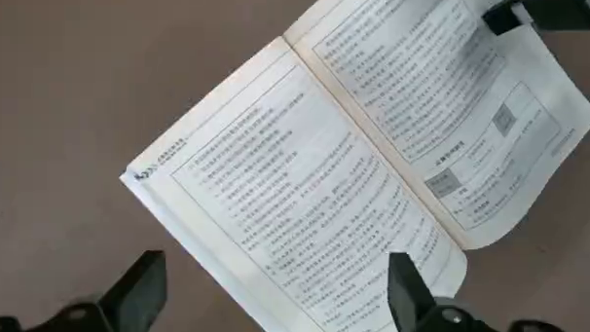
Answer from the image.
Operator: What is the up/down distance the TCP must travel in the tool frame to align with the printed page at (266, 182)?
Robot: 0.004 m up
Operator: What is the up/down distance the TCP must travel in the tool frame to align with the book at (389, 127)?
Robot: 0.039 m up
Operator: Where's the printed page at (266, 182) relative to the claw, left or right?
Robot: left
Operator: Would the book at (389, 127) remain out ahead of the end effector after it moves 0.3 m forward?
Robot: no
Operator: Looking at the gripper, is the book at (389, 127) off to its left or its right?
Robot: right
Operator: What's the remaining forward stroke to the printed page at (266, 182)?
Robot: 0.107 m
